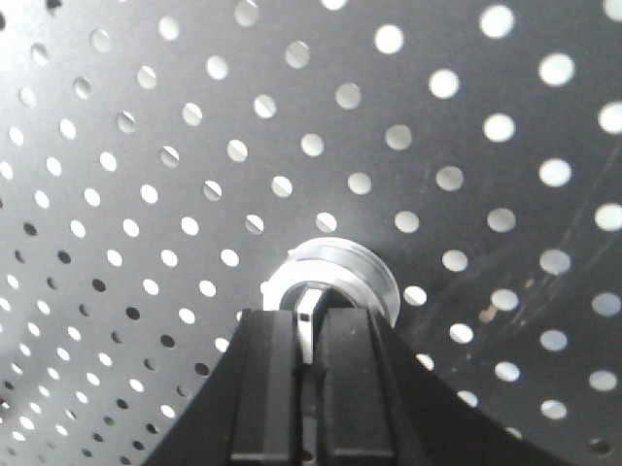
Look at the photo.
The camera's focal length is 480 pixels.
Would you say the point at (464, 251) sits under 80 millimetres away from the camera? (Y/N)

N

Camera-to-point at (497, 225) range?

131 millimetres

Could you work out the distance between the point at (602, 17) and the point at (344, 341)?

90 millimetres

camera distance: the point at (267, 102) less than the point at (602, 17)? (Y/N)

N

Judging by depth only, is the point at (309, 48) nearer to the viewer than the point at (344, 341)? (Y/N)

N

Work out how far the point at (337, 16) is from the camera's viewpoint.

121 millimetres

